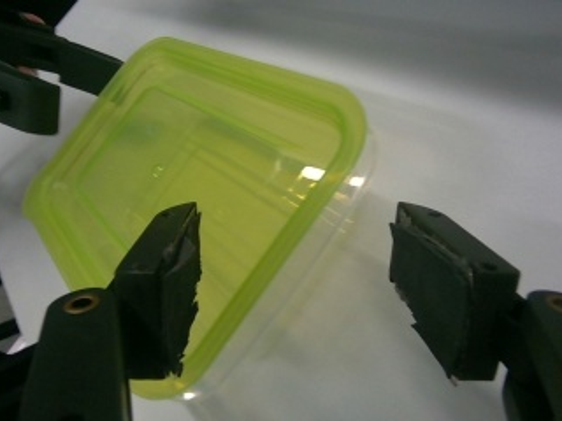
Operator: Okay, the lid @ (201, 176) versus the spot at (468, 64): which one's closer to the camera?
Robot: The spot at (468, 64)
Operator: What depth does the camera see the spot at (67, 285) at, in inches? No need to be exact.
Robot: ~8 in
Operator: the depth at the spot at (536, 134), in inches? No need to be exact.
Robot: ~5 in
Operator: Which is at less depth: the spot at (431, 39) or the spot at (522, 169)?
Robot: The spot at (522, 169)
Operator: Given the spot at (341, 272) and the spot at (78, 202), return the one closer to the camera.
Robot: The spot at (341, 272)
